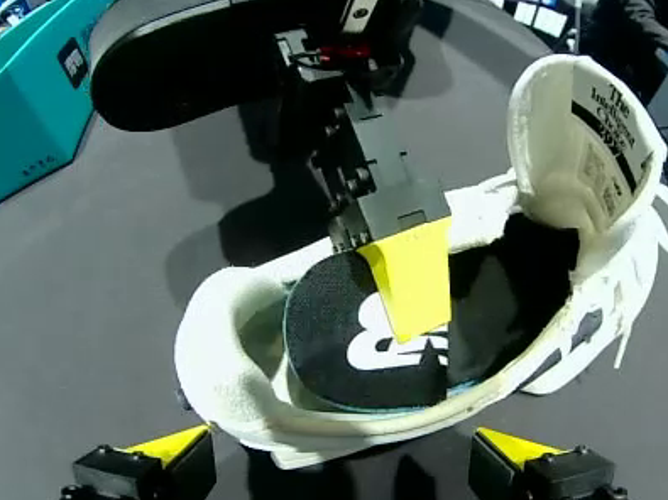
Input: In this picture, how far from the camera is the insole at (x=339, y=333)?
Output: 12.4 cm
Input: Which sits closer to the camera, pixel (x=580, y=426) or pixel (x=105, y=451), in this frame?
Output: pixel (x=105, y=451)
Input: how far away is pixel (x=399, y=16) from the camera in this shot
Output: 9.1 cm
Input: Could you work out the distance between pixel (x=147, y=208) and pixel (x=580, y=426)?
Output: 34.1 cm
